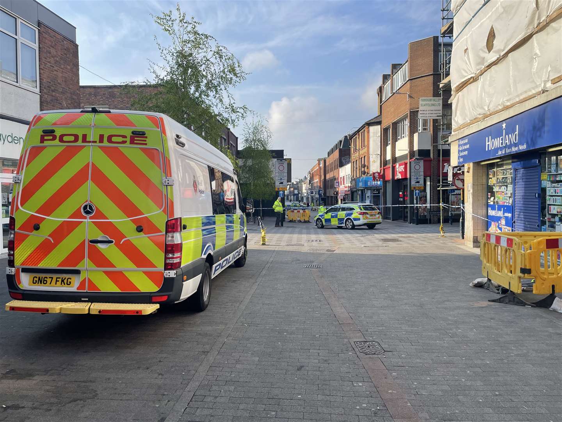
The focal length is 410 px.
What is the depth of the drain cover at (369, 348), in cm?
472.7
